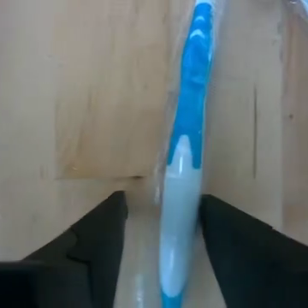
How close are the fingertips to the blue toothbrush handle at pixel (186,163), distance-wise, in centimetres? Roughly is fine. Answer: 3
